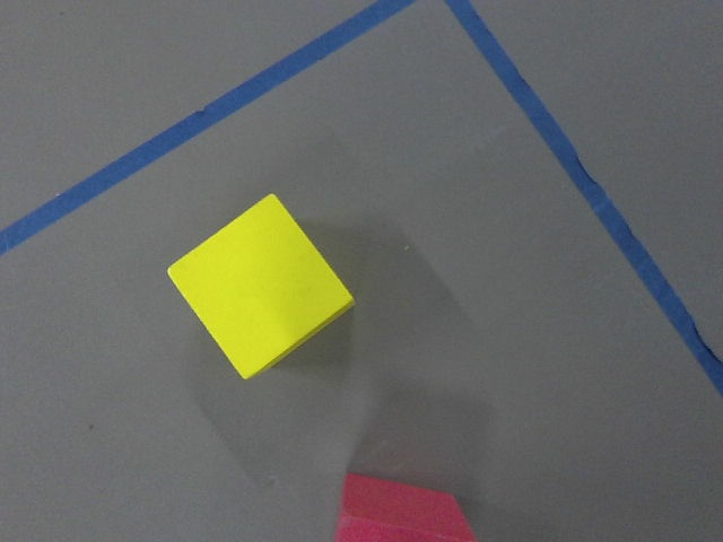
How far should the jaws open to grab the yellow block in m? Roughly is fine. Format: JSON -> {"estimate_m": 0.05}
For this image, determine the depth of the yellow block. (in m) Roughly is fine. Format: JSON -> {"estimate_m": 0.19}
